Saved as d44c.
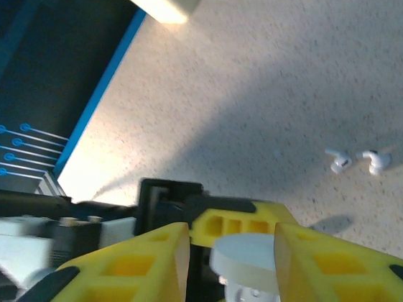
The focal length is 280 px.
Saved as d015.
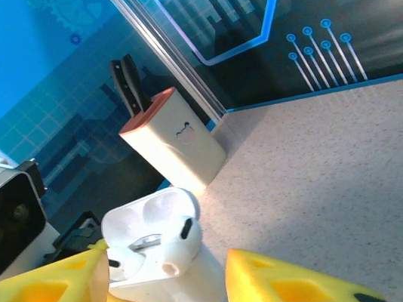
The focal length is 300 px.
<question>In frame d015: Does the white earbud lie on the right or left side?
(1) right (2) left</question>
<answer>2</answer>
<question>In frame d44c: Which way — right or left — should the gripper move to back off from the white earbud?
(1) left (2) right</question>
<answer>1</answer>
